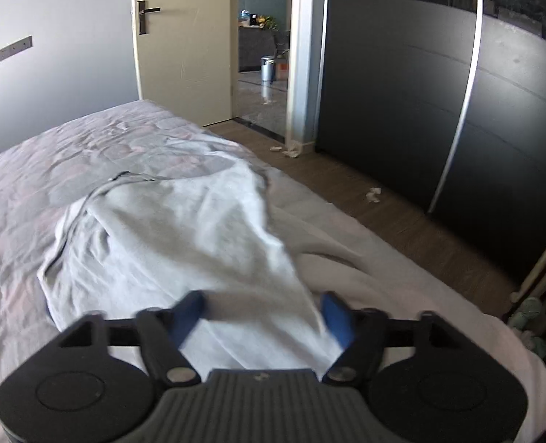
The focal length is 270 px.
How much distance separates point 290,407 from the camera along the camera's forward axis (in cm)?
4.5

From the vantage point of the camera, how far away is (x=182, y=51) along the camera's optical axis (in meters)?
1.640

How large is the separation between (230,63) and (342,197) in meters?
1.505

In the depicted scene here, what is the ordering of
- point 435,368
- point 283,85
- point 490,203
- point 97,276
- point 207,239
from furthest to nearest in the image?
point 283,85
point 490,203
point 97,276
point 207,239
point 435,368

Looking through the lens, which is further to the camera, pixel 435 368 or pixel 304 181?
pixel 304 181

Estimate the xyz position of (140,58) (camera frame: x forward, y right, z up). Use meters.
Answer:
(1.475, -0.894, 1.135)

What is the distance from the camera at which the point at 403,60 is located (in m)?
1.005

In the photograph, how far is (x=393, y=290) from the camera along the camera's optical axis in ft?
1.059

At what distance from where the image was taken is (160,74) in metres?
1.642

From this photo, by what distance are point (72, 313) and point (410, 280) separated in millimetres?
425

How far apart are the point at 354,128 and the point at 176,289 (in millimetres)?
1501

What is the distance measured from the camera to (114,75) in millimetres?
1477

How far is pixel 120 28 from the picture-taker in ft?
4.272

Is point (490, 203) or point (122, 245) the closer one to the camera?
point (122, 245)

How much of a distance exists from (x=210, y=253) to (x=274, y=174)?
391 mm

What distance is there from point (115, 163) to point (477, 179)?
132.8 centimetres

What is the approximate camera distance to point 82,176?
0.521m

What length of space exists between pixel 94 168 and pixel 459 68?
1329 millimetres

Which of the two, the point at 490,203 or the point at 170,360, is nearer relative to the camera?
the point at 170,360

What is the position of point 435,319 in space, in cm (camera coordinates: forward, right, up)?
(7.9, 5.7, -3.3)

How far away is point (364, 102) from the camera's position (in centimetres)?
130.7

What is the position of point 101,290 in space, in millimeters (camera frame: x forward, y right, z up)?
(218, -162, -64)

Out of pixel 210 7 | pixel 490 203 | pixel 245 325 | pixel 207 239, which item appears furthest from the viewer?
pixel 210 7
